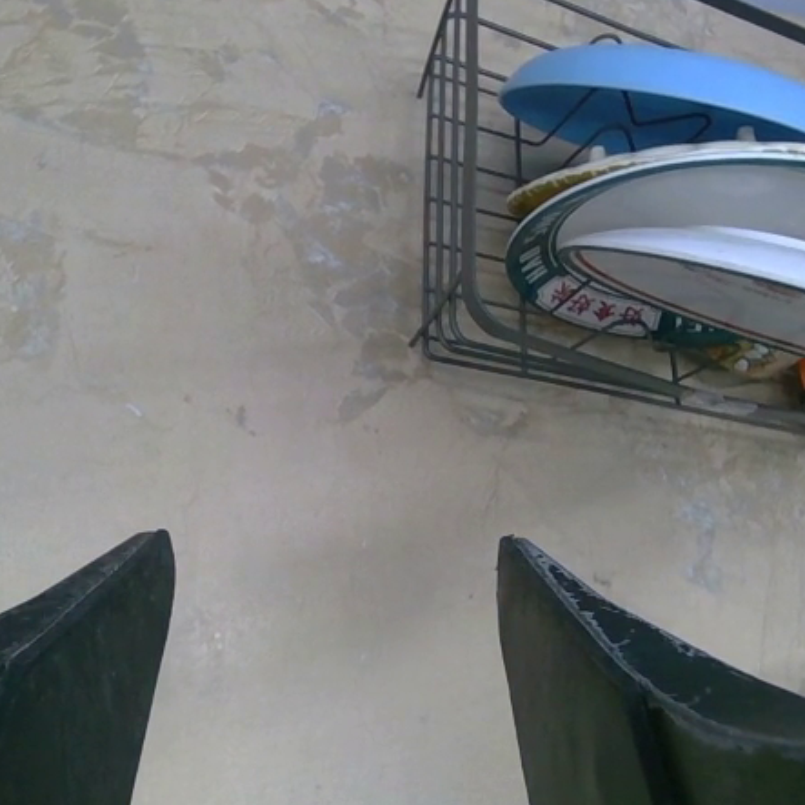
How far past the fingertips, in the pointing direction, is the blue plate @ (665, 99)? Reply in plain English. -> For the fingertips to be even with the blue plate @ (665, 99), the arm must advance 276 millimetres.
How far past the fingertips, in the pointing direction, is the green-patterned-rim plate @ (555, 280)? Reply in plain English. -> For the fingertips to be even with the green-patterned-rim plate @ (555, 280), the arm must advance 279 millimetres.
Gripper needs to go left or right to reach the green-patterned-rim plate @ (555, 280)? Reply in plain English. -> To center on the green-patterned-rim plate @ (555, 280), the arm must translate right.
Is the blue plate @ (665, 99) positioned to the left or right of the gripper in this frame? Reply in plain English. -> To bring the tool in line with the blue plate @ (665, 99), nudge it right.
